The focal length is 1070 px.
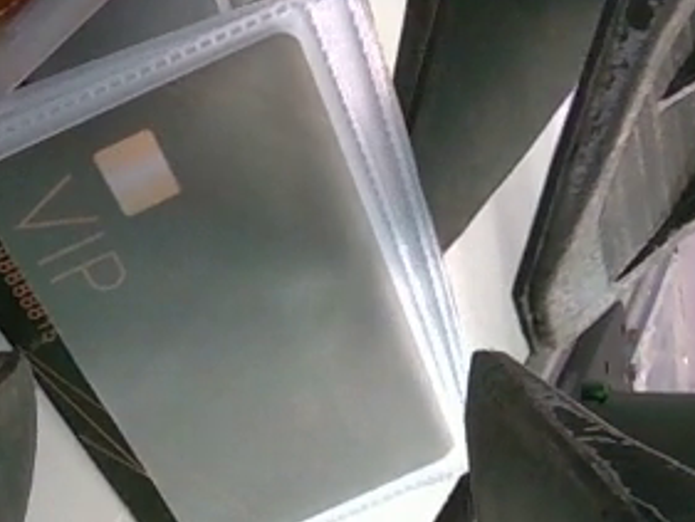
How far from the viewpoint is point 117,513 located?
16.8 cm

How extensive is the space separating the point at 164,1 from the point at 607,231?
0.078 m

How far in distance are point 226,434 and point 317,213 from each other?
0.040m

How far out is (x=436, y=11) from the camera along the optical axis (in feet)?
0.514

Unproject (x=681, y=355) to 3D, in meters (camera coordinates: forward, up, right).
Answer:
(0.703, -0.060, 0.212)

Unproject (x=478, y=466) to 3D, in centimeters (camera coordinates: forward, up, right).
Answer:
(14.2, -2.7, 1.7)

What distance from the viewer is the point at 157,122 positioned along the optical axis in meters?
0.138

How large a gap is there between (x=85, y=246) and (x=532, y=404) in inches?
2.51

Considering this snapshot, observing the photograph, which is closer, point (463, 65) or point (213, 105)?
point (213, 105)

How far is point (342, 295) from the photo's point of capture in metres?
0.157

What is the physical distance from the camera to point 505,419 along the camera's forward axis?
12.7cm

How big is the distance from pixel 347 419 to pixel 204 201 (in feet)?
0.149

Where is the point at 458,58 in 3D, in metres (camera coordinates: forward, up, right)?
(0.162, 0.031, 0.016)

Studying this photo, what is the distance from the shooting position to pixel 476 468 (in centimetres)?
14.4

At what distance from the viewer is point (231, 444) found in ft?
0.547

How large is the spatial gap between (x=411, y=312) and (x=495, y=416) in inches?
1.30

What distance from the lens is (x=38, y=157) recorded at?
0.447ft

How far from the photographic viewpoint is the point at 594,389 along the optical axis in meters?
0.443

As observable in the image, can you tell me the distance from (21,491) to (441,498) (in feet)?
0.676
